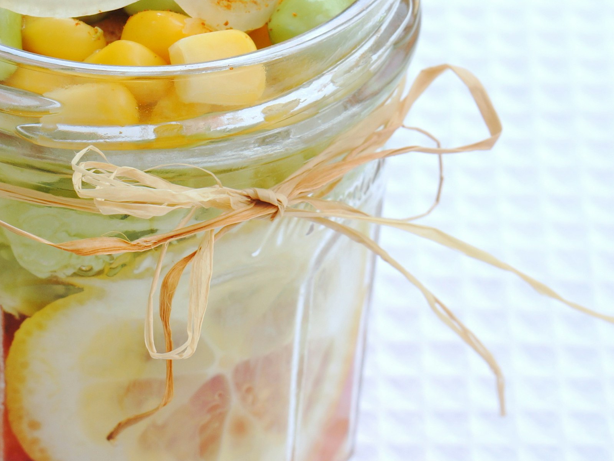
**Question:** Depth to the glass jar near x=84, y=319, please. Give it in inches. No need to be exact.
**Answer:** 12 inches

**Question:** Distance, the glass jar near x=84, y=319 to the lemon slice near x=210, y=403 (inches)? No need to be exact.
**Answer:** 1 inch

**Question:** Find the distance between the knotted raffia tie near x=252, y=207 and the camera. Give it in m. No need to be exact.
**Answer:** 0.29 metres

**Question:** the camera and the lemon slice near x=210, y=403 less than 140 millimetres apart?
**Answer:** no

